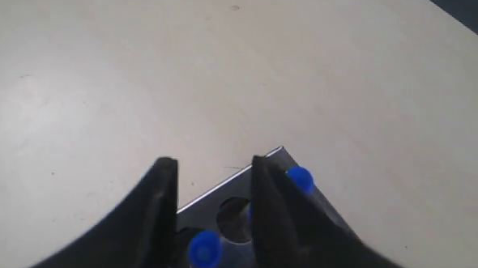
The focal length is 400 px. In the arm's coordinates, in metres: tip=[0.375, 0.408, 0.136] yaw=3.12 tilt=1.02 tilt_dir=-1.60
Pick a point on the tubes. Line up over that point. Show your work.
Tubes: pixel (204, 250)
Going straight down, the gripper lands at: (210, 225)
Error right in the image ~ -0.002 m
Error up in the image ~ -0.009 m
Image right, in the arm's axes = (cos(yaw), sin(yaw)) = (cos(3.12), sin(3.12)) = (-1.000, 0.022)
Image up, in the arm's axes = (-sin(yaw), cos(yaw)) = (-0.022, -1.000)
Move = error right * image right + error up * image up = -0.002 * (-1.000, 0.022) + (-0.009) * (-0.022, -1.000) = (0.002, 0.009) m
New position = tip + move = (0.375, 0.408) + (0.002, 0.009) = (0.377, 0.417) m
Distance to move = sqrt(0.002**2 + 0.009**2) = 0.009 m
Lined up to begin with (within 0.02 m)? 0.009 < 0.02, so yes
